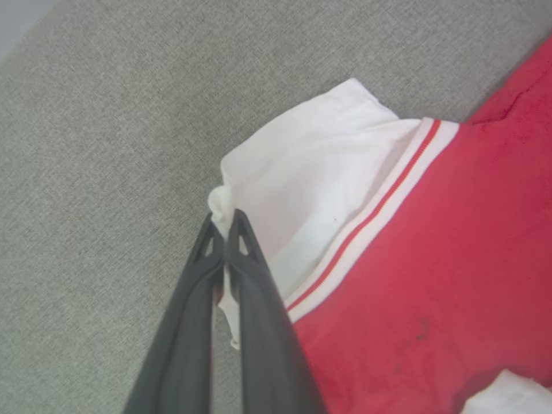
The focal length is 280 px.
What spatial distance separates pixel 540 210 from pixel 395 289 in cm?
9.5

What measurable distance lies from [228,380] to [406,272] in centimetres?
12.1

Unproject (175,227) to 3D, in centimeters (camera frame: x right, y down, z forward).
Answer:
(-5.7, 1.2, 15.5)

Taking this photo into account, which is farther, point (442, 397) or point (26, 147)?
point (442, 397)

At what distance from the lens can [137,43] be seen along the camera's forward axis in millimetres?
147

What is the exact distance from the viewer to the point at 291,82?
0.155 metres

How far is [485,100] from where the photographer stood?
6.59 inches

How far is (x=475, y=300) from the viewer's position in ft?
0.581

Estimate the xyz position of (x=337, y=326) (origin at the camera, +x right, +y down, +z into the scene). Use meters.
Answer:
(0.036, 0.070, 0.171)

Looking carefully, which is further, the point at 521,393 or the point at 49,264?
the point at 521,393

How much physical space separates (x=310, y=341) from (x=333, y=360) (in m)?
0.018

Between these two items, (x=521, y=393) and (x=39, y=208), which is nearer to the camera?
(x=39, y=208)

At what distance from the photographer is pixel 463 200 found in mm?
171

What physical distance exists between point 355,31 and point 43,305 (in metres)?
0.241

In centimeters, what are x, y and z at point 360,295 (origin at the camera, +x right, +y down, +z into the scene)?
(4.9, 5.1, 17.1)

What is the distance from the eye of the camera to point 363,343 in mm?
173

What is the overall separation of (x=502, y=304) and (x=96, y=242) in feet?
0.794

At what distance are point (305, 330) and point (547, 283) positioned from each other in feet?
0.482

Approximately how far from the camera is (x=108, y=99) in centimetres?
14.7

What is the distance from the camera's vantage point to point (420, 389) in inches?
7.17

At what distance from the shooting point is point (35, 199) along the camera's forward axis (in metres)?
0.148
